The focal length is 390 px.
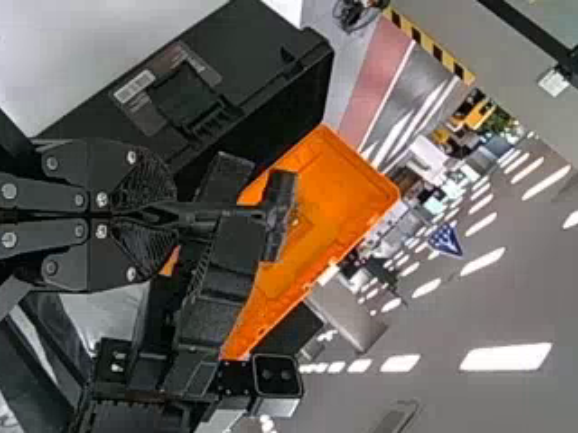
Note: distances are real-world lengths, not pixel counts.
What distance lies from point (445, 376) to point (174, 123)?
4.36 meters

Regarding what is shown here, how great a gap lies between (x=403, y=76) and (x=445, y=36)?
1.86 metres

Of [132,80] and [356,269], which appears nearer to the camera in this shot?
[132,80]

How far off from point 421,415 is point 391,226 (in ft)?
18.23

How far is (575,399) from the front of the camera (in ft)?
8.10

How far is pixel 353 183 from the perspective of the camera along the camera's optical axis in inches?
24.65

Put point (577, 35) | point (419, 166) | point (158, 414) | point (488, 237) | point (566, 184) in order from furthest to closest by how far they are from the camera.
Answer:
1. point (419, 166)
2. point (488, 237)
3. point (566, 184)
4. point (577, 35)
5. point (158, 414)

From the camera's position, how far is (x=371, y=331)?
713.2 cm

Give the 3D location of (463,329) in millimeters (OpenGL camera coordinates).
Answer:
(2013, -1305, -4444)

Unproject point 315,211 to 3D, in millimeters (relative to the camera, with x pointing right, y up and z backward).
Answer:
(42, 7, -616)

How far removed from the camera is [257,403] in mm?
340

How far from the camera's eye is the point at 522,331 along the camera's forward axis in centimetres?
351.7

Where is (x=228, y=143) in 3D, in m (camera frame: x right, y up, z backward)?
(-0.092, 0.112, -0.603)

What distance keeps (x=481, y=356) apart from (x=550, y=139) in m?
2.36

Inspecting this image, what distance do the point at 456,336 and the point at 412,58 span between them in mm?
3113

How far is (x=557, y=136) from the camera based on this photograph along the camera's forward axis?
7.355 ft

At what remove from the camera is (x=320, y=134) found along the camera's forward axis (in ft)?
2.12

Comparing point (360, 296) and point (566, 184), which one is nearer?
point (566, 184)

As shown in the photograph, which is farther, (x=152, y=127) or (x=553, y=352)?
(x=553, y=352)

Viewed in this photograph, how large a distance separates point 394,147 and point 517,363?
14.624ft

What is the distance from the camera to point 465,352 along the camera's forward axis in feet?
13.20

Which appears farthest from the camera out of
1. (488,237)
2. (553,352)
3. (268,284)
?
(488,237)

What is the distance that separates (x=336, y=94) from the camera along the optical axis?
320.4 centimetres
